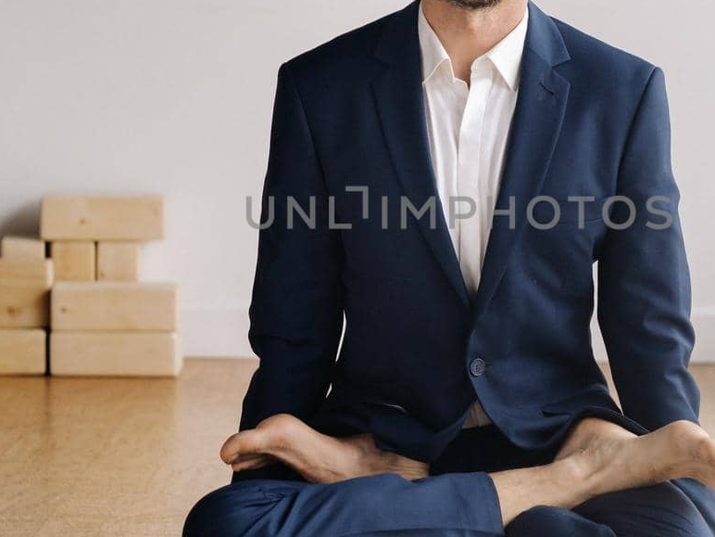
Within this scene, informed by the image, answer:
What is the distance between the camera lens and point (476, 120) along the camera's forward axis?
2127mm

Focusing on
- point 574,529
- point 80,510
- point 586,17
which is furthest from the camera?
point 586,17

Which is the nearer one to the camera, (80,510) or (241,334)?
(80,510)

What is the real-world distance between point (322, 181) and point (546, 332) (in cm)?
37

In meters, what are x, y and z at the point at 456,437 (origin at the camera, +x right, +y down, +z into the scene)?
(0.13, 0.23, 2.13)

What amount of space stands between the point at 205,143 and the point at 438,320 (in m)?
2.21

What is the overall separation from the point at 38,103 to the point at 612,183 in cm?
245

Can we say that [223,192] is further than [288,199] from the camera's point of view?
Yes

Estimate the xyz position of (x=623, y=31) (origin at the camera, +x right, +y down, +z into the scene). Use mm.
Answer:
(702, -623, 4092)

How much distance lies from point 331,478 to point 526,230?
42 centimetres

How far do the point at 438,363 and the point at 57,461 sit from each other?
4.38 feet

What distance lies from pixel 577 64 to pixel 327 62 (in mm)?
344

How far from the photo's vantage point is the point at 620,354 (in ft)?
6.87

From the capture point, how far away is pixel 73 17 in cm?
418

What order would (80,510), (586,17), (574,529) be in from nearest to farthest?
1. (574,529)
2. (80,510)
3. (586,17)

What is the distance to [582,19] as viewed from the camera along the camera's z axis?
409 centimetres

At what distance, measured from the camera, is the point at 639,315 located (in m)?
2.07

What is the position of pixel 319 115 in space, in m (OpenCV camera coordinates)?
(-0.05, -0.21, 2.15)

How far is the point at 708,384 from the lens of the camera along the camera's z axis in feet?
12.9

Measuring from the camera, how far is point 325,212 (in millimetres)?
2142

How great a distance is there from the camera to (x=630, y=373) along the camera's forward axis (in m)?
2.09

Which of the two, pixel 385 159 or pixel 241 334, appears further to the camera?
pixel 241 334

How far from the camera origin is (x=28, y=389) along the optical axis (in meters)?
3.87
